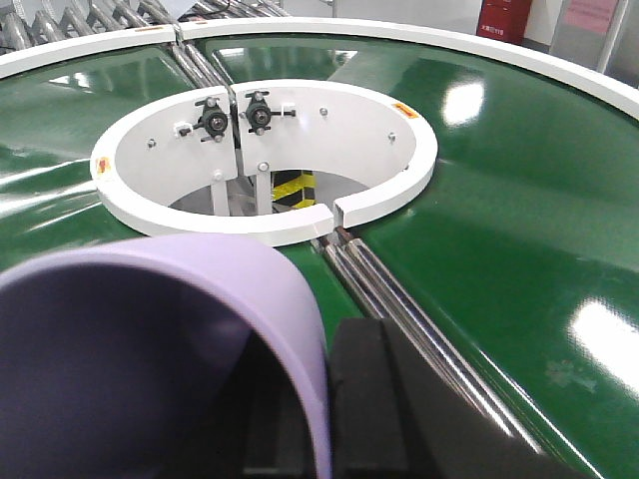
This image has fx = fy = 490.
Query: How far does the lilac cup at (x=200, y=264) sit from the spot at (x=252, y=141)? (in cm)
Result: Roughly 115.0 cm
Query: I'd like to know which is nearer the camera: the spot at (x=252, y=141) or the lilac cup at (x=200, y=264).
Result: The lilac cup at (x=200, y=264)
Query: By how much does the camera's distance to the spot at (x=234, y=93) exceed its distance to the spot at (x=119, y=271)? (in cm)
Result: Roughly 100.4 cm
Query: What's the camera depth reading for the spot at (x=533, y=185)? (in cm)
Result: Roughly 89.6 cm
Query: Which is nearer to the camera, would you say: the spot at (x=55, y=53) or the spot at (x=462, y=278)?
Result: The spot at (x=462, y=278)
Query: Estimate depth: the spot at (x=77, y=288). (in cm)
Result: Roughly 13.3 cm
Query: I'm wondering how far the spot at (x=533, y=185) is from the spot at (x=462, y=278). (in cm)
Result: Roughly 30.8 cm
